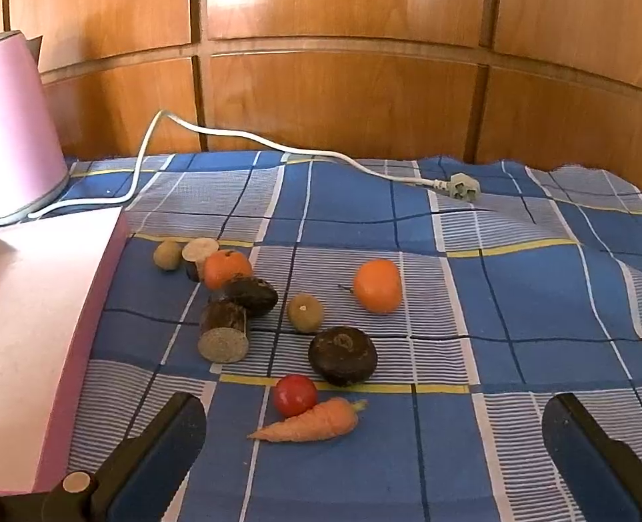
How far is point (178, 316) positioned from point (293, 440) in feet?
0.47

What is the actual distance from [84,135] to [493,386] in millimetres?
668

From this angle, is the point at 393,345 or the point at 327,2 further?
the point at 327,2

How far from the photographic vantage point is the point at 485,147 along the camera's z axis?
1.766ft

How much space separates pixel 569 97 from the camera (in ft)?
1.55

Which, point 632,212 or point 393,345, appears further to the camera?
point 632,212

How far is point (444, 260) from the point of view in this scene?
0.36 meters

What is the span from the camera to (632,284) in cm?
28.6

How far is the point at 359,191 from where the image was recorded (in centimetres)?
43.1

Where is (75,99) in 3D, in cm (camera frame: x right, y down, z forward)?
(-40.2, -25.8, 53.8)

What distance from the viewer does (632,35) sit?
39.1 cm

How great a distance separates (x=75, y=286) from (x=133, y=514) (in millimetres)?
313

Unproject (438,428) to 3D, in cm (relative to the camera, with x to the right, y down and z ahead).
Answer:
(6.7, 9.9, 22.0)

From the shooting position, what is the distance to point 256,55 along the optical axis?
49.5 centimetres

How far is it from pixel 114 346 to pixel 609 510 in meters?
0.30

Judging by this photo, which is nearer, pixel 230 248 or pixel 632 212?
pixel 230 248

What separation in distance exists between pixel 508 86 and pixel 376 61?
183 millimetres

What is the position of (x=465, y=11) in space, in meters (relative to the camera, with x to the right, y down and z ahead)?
(0.174, -0.323, 0.430)

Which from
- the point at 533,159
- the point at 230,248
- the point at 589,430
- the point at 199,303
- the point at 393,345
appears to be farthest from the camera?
the point at 533,159

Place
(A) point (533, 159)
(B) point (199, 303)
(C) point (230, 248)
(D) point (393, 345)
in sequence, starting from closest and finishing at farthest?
(D) point (393, 345)
(B) point (199, 303)
(C) point (230, 248)
(A) point (533, 159)

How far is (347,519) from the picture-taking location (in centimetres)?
17.5

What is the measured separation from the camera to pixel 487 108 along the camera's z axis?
0.50 metres
